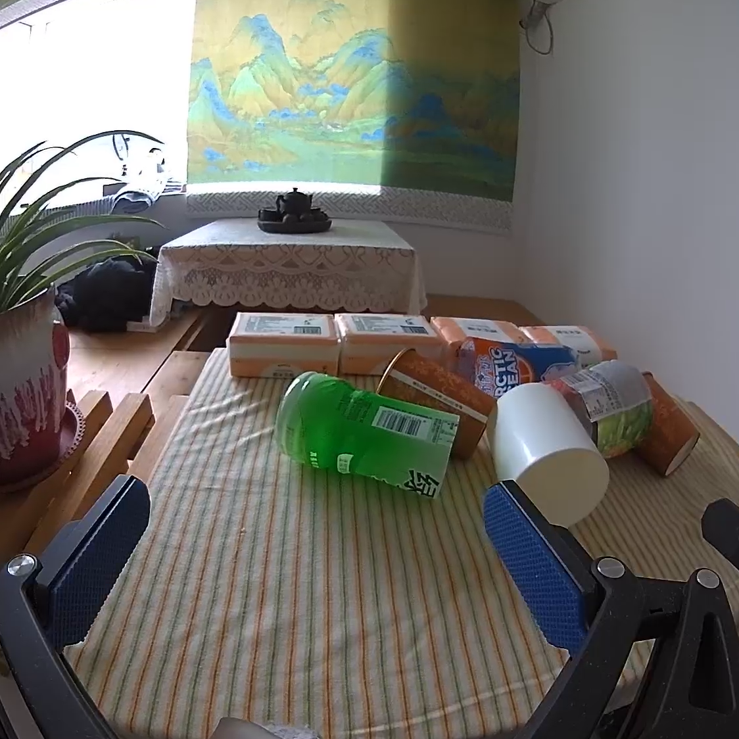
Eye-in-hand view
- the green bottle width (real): 5.5 cm
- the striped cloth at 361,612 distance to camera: 18.5 cm
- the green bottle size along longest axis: 11.5 cm
